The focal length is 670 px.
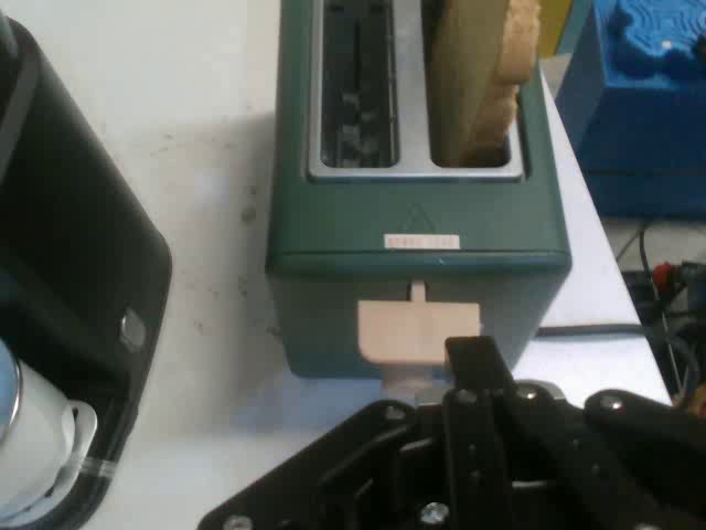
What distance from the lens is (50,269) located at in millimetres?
296

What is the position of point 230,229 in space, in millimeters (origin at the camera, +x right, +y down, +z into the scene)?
(-86, -24, 465)

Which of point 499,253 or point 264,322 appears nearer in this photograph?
point 499,253

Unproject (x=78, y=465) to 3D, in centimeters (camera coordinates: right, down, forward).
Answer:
(-14.9, 10.9, 36.5)

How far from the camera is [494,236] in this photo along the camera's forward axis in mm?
273

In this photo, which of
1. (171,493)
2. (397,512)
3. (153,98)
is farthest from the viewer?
(153,98)

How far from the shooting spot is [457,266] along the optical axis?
0.886 feet

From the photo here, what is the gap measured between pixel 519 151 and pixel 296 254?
0.355 feet

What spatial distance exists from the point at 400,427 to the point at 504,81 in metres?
0.187

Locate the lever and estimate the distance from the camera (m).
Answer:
(418, 331), 0.271 m

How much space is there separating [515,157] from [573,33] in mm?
1044

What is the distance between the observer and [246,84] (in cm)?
52.6

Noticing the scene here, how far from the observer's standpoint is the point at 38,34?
1.812ft

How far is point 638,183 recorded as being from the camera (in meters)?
1.018

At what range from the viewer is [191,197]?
1.565 ft

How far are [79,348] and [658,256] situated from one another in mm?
957

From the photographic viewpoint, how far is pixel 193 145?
499 mm

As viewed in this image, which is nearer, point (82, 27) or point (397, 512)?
point (397, 512)
